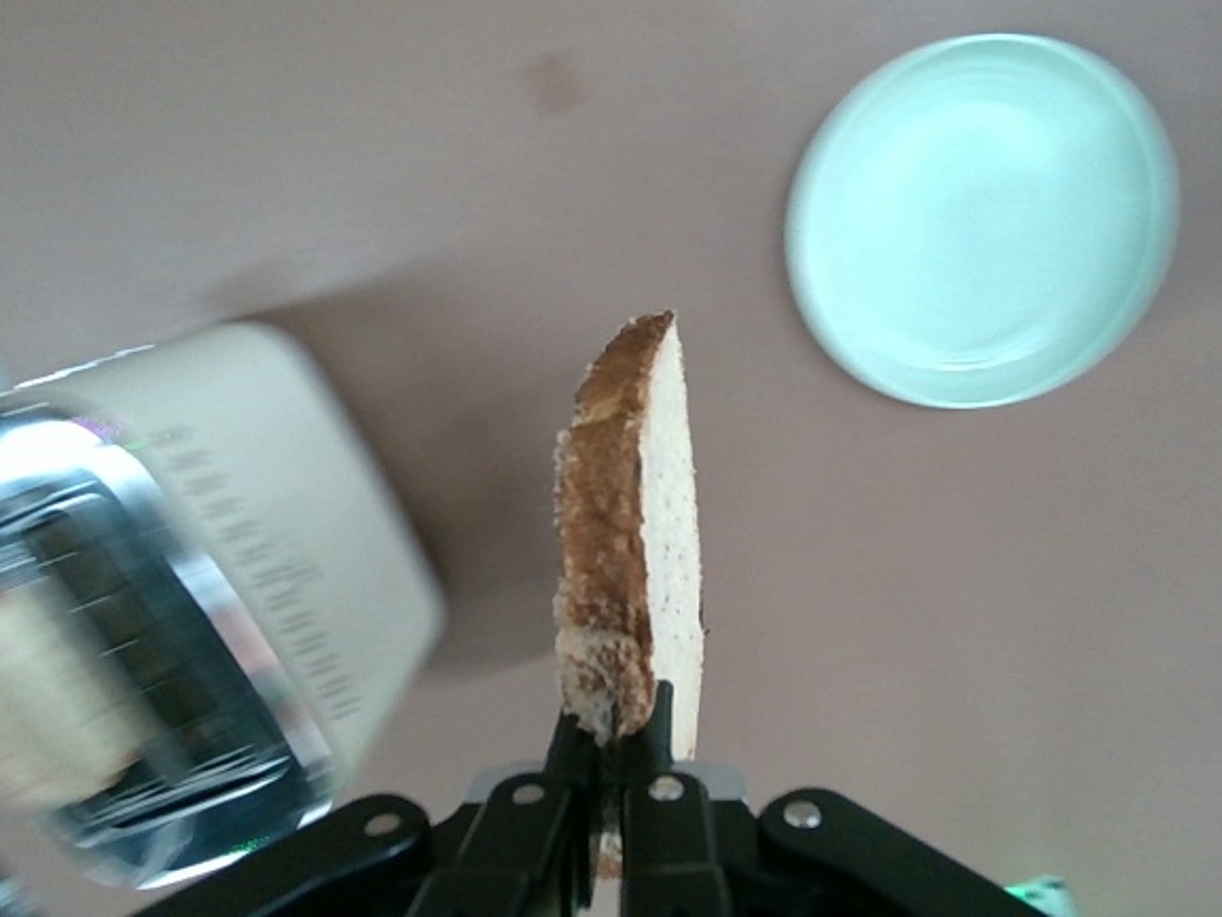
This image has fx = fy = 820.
Query: Find the true width of the pale mint plate located at (x=985, y=221). [cm] Leave out the unit.
Result: 22.2
Query: distance camera the toaster located at (x=178, y=600)
[cm] Leave out the unit.
Result: 36.0
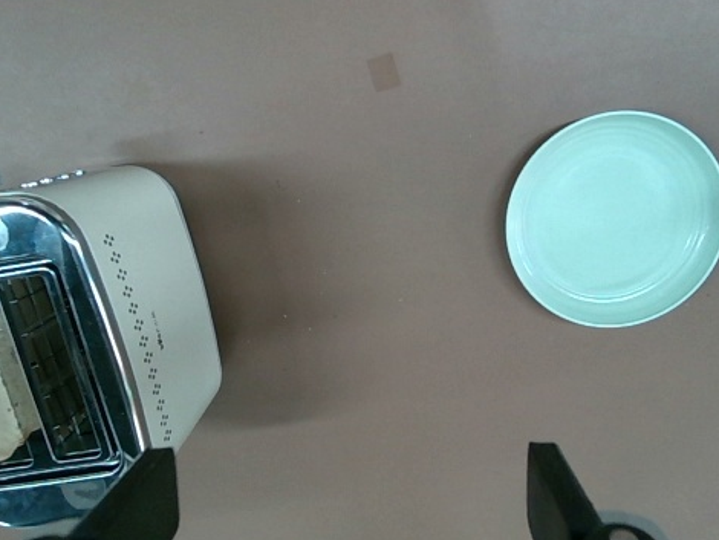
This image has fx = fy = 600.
Query: Find the true width of the mint-green plate located at (x=620, y=217). [cm] Leave out the unit.
Result: 20.2
Query: distance camera the mint-green plate located at (x=620, y=217)
[cm] Leave out the unit.
Result: 54.6
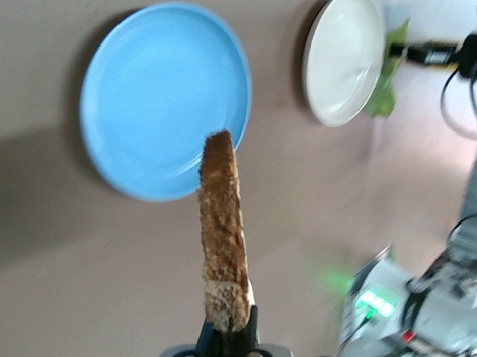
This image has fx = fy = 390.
Query: Find the true width of the toast located at (x=220, y=227). [cm] Leave out the unit.
Result: 1.4
Query: distance camera the toast located at (x=220, y=227)
[cm] Leave out the unit.
Result: 12.8
